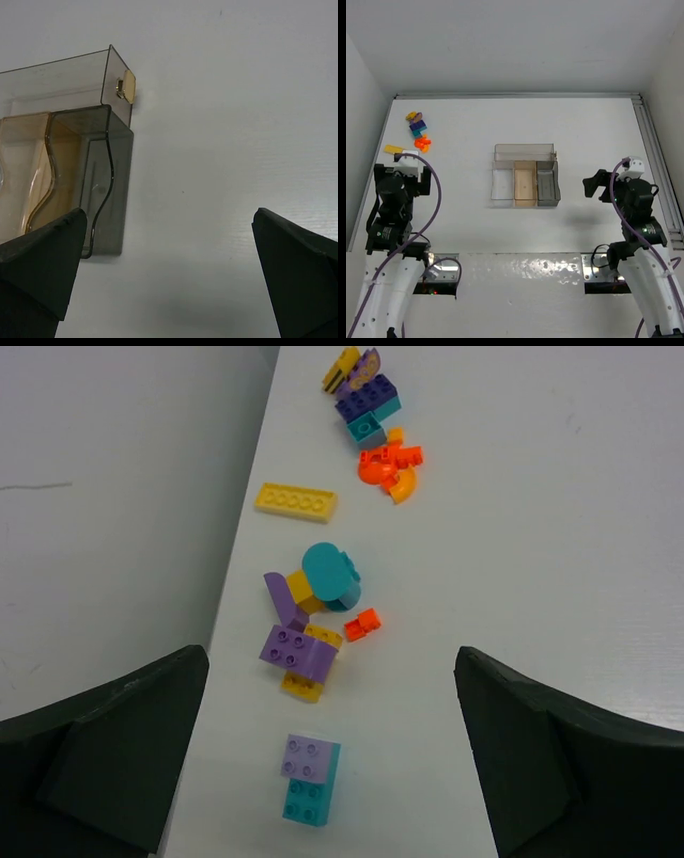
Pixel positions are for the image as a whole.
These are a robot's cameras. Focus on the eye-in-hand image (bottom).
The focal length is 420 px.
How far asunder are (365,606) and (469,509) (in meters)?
0.132

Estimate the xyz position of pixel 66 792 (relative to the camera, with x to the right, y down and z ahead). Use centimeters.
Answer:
(-5.2, 3.5, 7.7)

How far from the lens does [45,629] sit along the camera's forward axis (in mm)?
363

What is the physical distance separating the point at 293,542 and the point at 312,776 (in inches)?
9.41

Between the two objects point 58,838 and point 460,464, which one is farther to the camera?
point 460,464

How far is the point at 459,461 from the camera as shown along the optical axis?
408mm

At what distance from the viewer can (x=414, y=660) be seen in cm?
35.5

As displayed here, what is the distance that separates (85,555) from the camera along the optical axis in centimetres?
39.7

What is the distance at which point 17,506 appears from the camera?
1.124ft

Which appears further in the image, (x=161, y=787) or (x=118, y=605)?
(x=118, y=605)

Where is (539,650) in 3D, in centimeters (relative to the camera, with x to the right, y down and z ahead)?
(15.2, 3.3, 32.3)

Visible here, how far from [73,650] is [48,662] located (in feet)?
0.080

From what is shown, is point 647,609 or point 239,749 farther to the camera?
point 239,749

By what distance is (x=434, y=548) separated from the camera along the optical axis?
15.17 inches

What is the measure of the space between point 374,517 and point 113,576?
0.273 m

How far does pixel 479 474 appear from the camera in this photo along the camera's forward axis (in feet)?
1.299

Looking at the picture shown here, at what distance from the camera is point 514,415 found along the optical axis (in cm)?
40.5
